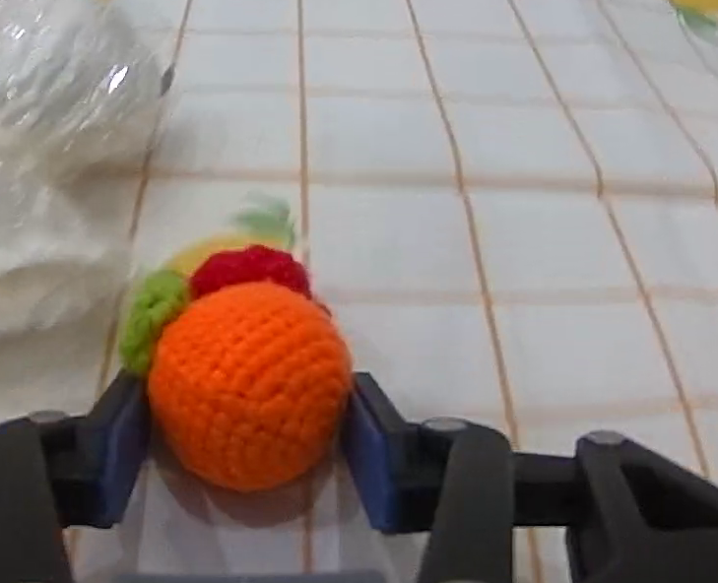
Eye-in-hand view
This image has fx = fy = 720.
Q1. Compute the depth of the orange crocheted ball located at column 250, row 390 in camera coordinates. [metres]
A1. 0.120 metres

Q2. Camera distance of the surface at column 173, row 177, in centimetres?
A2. 21.3 centimetres

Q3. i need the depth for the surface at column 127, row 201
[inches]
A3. 8.1 inches

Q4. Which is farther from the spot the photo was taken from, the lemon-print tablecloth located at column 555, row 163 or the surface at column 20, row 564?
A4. the lemon-print tablecloth located at column 555, row 163

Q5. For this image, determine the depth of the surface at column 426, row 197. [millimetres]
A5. 220 millimetres

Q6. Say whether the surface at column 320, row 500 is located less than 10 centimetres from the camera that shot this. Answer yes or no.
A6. no

